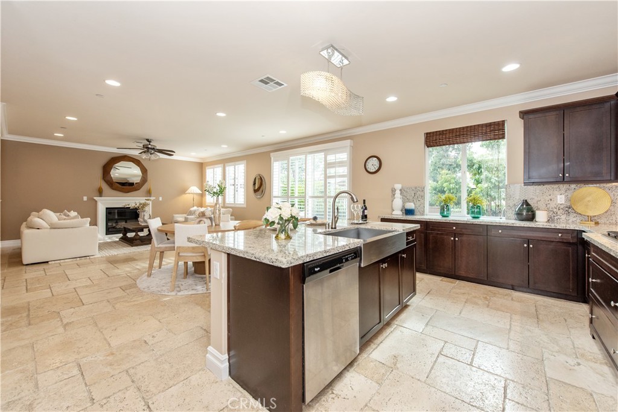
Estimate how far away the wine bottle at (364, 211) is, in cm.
338.2
